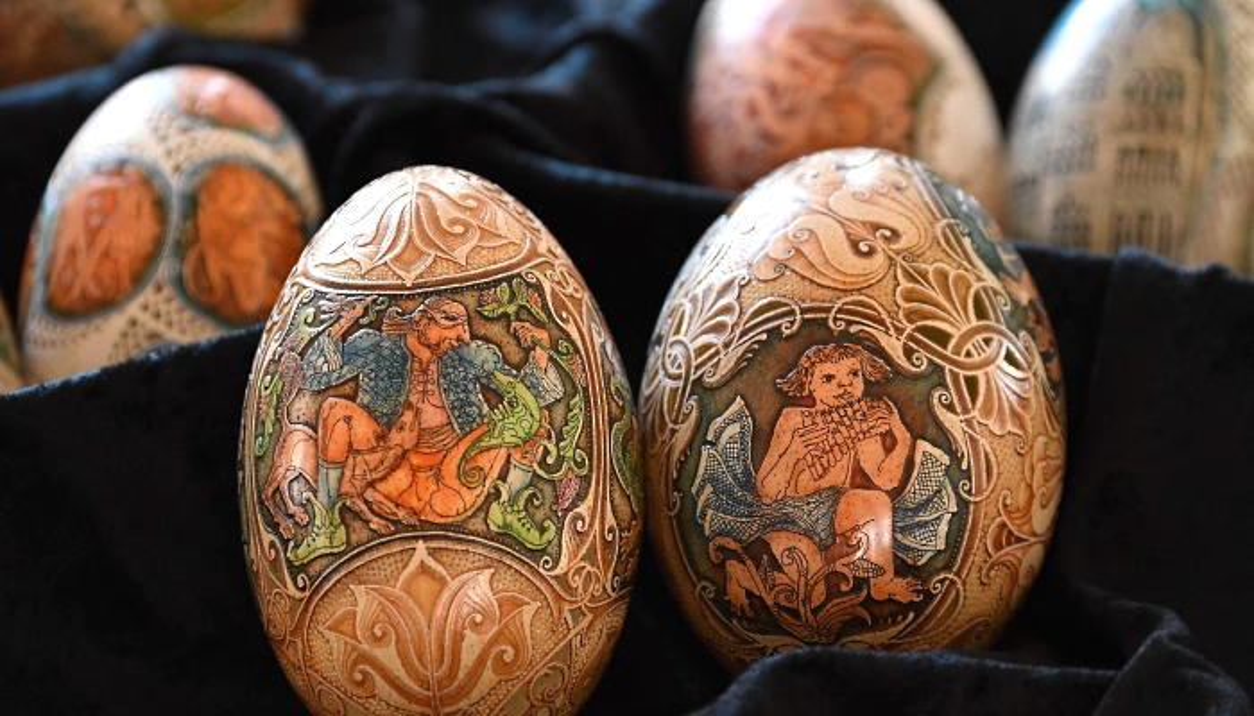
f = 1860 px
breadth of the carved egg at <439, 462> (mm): 57
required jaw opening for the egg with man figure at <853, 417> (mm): 64
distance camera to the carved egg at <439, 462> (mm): 264
